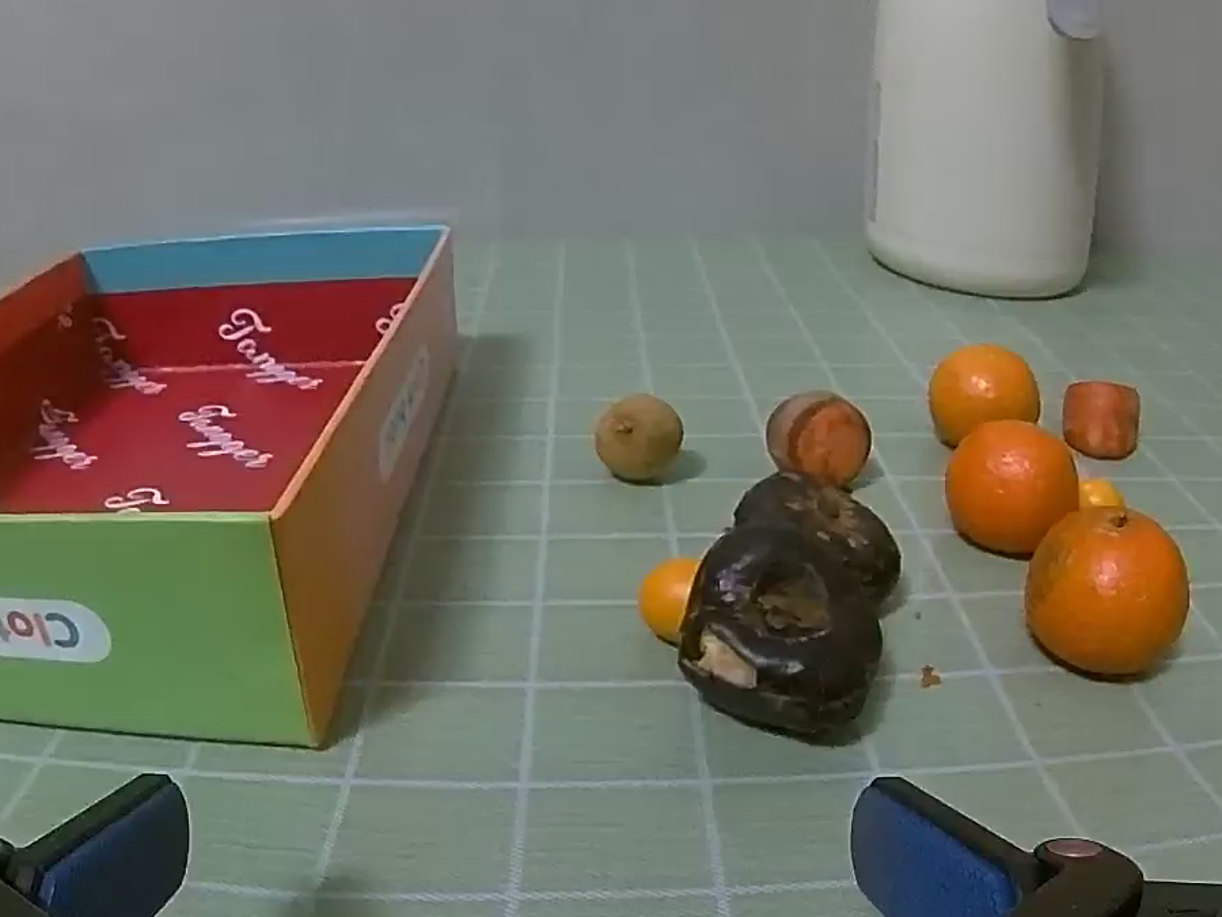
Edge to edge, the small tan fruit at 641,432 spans 26 millimetres.
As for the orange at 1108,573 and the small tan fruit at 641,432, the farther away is the small tan fruit.
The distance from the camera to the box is 191 millimetres.
